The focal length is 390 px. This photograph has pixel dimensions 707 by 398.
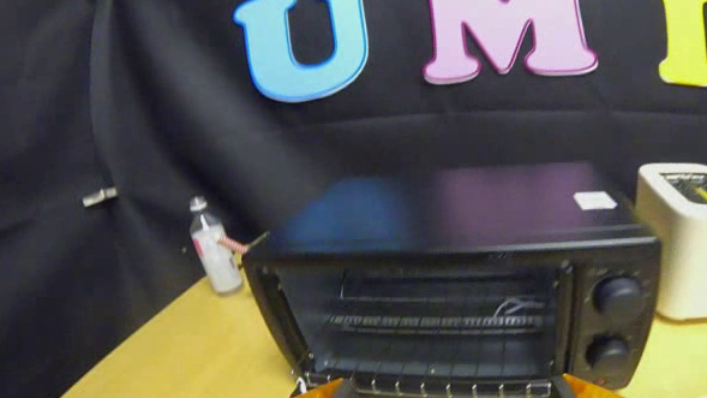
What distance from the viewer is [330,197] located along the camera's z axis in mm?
440

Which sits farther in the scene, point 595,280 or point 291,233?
point 291,233

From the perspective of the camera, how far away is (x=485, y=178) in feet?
1.319

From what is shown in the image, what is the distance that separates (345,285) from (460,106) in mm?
489

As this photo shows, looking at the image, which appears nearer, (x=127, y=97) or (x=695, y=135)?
(x=695, y=135)

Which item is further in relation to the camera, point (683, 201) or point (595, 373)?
point (683, 201)

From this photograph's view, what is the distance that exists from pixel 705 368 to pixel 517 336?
212mm

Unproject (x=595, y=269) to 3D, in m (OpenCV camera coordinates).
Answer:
(0.163, 0.055, 0.227)

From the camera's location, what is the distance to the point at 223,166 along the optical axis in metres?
0.889

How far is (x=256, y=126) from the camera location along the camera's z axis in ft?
2.888

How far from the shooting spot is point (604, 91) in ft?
2.136

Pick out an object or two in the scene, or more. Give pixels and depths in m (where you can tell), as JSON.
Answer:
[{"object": "black toaster oven", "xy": [457, 283]}, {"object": "yellow table", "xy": [175, 379], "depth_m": 0.456}, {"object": "small clear bottle", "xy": [213, 249]}, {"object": "white pop-up toaster", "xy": [703, 241], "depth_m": 0.284}]

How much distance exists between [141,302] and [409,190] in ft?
2.845

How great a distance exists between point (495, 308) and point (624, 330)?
0.583ft

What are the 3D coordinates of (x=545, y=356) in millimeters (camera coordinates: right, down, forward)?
(172, 169, 307)

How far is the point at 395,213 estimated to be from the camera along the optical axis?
13.99 inches

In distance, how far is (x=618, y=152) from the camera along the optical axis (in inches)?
26.58

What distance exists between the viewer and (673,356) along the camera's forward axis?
0.886 ft
